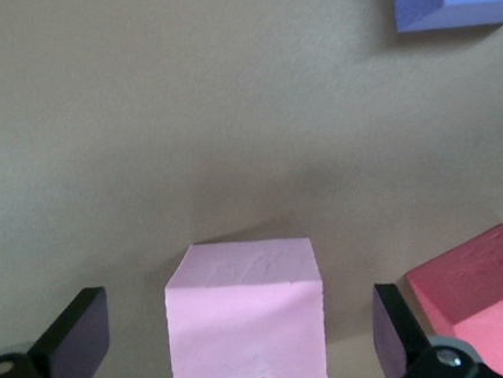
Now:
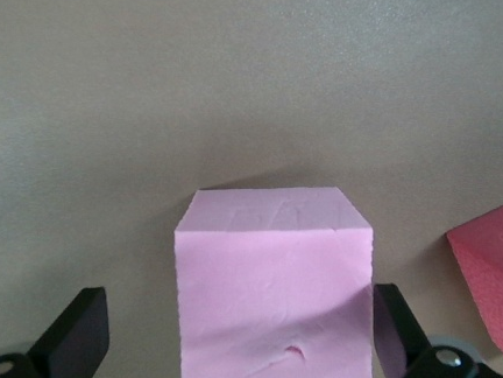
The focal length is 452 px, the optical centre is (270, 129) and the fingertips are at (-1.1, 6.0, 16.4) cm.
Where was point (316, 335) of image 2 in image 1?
[281, 369]
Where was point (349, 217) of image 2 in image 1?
[307, 270]
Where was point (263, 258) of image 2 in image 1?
[236, 307]
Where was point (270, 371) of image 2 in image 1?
out of view
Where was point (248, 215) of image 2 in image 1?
[226, 269]
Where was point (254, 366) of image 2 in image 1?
out of view
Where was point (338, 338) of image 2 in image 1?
[299, 372]
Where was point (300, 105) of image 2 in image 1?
[273, 170]
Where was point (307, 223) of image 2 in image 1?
[271, 277]
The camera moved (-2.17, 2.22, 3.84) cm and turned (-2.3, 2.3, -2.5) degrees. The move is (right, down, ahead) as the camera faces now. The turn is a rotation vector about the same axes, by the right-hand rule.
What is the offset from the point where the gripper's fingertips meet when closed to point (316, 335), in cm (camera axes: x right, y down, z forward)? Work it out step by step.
Same point in image 1: (281, 369)
Lens distortion: small
Corrected for the turn = (281, 369) rotated by (2.3, -2.3, 2.5) degrees = (253, 346)
Parallax in x = 253 - 316 = -63 px
Pixels from centre = 253 - 270 = -17 px
Depth = (focal length × move right - pixels from centre × move ahead) / parallax = (452 × (-2.17) - (-17) × 3.84) / (-63) = (-980.84 - (-65.28)) / (-63) = -915.56 / (-63) = 14.5 cm
Right of the camera = (x - centre x) × depth / focal length = (316 - 270) × 14.5 / 452 = 1.5 cm
Down from the camera = (y - centre y) × depth / focal length = (335 - 129) × 14.5 / 452 = 6.6 cm
Offset = (right, down, depth) - fingertips = (1.5, 6.6, 14.5) - (-1.1, 6.0, 16.4) = (2.6, 0.6, -1.9) cm
Between the fingers? maybe
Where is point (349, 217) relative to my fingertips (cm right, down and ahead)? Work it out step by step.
Same point in image 1: (307, 270)
Lens distortion: small
Corrected for the turn = (307, 270) rotated by (2.3, -2.3, 2.5) degrees = (283, 251)
Parallax in x = 283 - 349 = -66 px
Pixels from centre = 283 - 270 = 13 px
Depth = (focal length × move right - pixels from centre × move ahead) / parallax = (452 × (-2.17) - 13 × 3.84) / (-66) = (-980.84 - 49.92) / (-66) = -1030.76 / (-66) = 15.6 cm
Right of the camera = (x - centre x) × depth / focal length = (349 - 270) × 15.6 / 452 = 2.7 cm
Down from the camera = (y - centre y) × depth / focal length = (217 - 129) × 15.6 / 452 = 3.0 cm
Offset = (right, down, depth) - fingertips = (2.7, 3.0, 15.6) - (-1.1, 6.0, 16.4) = (3.8, -3.0, -0.8) cm
Between the fingers? no
